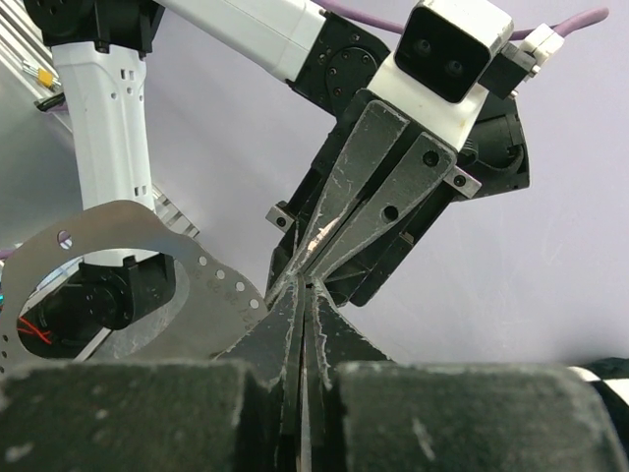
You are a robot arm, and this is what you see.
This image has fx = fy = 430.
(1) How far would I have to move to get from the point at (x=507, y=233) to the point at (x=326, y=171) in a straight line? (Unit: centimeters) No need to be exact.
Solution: ~54 cm
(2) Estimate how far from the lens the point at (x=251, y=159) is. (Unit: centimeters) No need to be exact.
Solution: ~68 cm
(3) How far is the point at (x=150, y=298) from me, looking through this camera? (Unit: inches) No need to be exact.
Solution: ~16 in
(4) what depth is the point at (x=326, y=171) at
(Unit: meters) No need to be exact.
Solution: ~0.23 m
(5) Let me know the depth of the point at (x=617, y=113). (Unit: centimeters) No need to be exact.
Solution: ~57 cm
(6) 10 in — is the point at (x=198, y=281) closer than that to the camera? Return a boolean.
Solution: true
